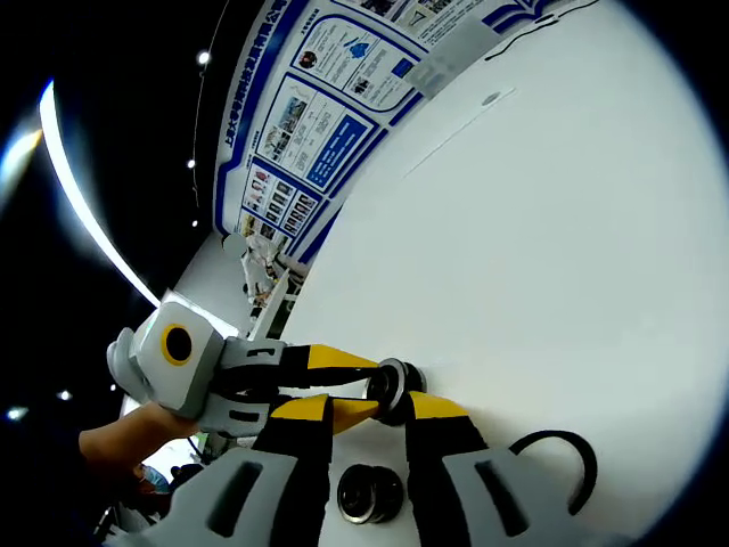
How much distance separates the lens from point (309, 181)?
2.658 meters

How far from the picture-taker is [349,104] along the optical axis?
175.1 centimetres

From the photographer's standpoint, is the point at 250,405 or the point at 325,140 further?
the point at 325,140

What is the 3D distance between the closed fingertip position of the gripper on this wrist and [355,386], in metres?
0.082

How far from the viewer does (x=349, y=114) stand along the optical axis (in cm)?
184.4

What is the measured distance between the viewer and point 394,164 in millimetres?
557

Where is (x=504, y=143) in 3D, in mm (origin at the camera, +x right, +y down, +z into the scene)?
(137, -141, 187)

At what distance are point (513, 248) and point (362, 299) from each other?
19.3cm

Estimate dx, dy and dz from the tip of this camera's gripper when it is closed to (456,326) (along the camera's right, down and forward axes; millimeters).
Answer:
(50, -34, 17)

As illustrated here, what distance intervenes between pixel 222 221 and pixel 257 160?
181.4 centimetres

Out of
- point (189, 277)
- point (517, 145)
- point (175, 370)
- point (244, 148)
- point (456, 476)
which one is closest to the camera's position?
point (456, 476)

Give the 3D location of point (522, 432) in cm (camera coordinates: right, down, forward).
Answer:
(6.4, 6.3, 7.1)

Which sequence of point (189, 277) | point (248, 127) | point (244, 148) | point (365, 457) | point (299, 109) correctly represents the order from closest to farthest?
point (365, 457) → point (299, 109) → point (248, 127) → point (244, 148) → point (189, 277)

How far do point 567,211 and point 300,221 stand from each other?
3477 millimetres

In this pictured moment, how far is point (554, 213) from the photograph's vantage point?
0.109 meters

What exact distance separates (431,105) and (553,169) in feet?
2.460

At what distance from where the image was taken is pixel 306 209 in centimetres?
306.1

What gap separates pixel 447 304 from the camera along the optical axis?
0.160 metres

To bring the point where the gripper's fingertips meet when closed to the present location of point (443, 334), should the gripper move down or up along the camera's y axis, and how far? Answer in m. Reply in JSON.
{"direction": "up", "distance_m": 0.028}

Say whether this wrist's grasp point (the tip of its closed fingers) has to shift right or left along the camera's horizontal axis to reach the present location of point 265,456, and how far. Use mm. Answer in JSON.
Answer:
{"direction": "left", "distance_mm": 34}

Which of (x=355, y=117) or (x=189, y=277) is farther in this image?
(x=189, y=277)

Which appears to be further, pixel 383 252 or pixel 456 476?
pixel 383 252

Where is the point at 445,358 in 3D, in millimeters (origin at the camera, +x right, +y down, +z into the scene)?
(46, 46, 135)

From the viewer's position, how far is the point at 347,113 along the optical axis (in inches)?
72.30

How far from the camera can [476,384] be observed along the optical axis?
4.20 inches

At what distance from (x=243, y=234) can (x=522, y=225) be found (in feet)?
14.715

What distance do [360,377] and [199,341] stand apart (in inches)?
4.41
